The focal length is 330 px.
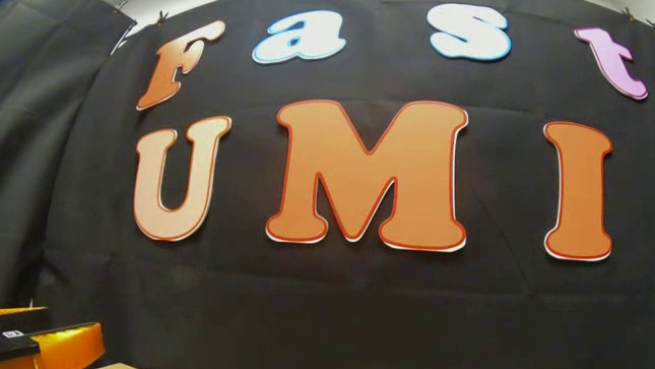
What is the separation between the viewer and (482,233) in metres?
0.487

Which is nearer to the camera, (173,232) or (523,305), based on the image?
(523,305)

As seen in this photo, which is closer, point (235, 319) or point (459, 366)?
point (459, 366)

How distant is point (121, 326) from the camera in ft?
2.079

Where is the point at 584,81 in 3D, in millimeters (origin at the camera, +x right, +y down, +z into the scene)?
(541, -309, 525)

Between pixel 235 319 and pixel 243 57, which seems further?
pixel 243 57

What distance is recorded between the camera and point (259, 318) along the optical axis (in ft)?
1.837

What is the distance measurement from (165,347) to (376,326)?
1.669ft

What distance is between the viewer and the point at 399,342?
0.481 metres

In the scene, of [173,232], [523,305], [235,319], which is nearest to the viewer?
[523,305]

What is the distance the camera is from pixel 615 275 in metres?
0.398

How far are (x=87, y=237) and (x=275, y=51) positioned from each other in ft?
2.286

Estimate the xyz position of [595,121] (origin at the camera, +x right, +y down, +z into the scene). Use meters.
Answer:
(0.530, -0.193, 0.494)

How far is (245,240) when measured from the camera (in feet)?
1.981

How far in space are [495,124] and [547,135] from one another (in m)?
0.106

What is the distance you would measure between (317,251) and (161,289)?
0.393m

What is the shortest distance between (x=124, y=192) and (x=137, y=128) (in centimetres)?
20.1

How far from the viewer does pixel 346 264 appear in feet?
1.764

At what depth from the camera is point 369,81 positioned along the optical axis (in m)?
0.620

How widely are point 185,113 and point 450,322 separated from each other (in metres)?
0.773

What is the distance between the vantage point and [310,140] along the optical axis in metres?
0.609

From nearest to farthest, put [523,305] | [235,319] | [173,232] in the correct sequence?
1. [523,305]
2. [235,319]
3. [173,232]

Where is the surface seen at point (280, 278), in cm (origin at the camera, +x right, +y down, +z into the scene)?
(-8.8, 19.0, 56.6)
